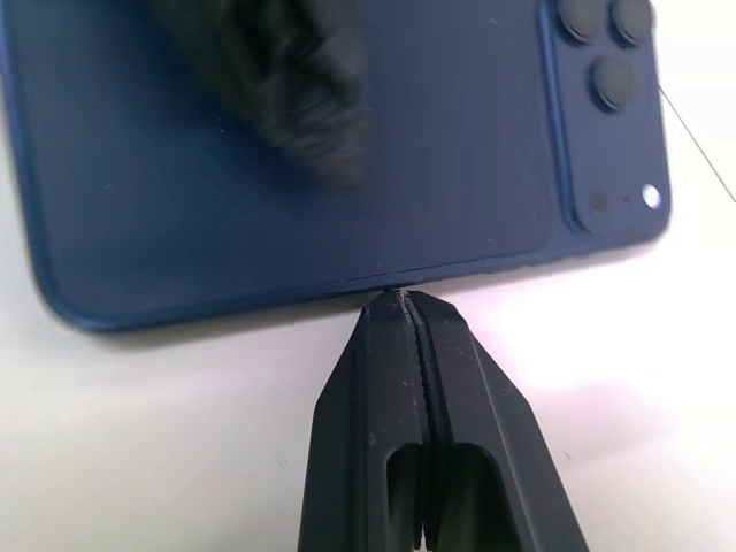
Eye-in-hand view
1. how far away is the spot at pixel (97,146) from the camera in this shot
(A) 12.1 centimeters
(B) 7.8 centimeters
B
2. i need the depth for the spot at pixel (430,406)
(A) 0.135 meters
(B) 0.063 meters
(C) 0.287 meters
B
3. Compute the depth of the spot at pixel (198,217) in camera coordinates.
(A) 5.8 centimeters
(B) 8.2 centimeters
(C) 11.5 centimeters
B
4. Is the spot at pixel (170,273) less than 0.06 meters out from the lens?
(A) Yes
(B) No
B
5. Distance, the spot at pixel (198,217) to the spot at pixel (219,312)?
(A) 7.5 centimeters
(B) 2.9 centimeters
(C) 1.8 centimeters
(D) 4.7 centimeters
C
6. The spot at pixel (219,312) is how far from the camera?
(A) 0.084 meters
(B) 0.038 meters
A
